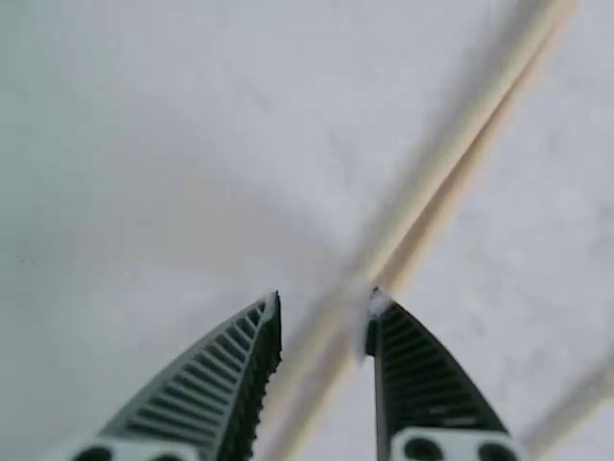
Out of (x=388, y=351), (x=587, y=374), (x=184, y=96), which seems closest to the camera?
(x=388, y=351)

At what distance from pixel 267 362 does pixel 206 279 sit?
4.1cm

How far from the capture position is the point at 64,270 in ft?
0.46

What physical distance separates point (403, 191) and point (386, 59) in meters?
0.04

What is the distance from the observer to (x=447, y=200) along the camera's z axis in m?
0.13

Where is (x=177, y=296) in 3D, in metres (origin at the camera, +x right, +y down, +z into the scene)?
(-0.042, 0.021, 0.141)

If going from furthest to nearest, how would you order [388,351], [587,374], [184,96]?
1. [587,374]
2. [184,96]
3. [388,351]

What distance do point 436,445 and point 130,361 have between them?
0.11m

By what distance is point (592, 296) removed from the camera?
13.7 cm

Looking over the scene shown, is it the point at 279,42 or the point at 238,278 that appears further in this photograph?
the point at 238,278

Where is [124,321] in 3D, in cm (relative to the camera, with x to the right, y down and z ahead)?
(-6.1, 3.0, 14.4)

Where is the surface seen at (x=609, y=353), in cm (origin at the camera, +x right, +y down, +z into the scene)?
(10.0, 4.0, 14.3)

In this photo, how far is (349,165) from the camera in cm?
12.7

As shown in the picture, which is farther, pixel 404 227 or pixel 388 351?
pixel 404 227

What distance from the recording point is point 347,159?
12.6 centimetres

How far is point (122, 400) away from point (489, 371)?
0.13 m

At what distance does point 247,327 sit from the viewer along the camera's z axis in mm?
111

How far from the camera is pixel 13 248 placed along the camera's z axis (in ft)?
0.45

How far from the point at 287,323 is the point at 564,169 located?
0.10 meters

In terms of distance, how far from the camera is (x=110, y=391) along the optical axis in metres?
0.15

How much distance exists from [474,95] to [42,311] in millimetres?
150

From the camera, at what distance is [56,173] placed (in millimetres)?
130

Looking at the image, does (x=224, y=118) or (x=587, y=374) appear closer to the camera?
(x=224, y=118)
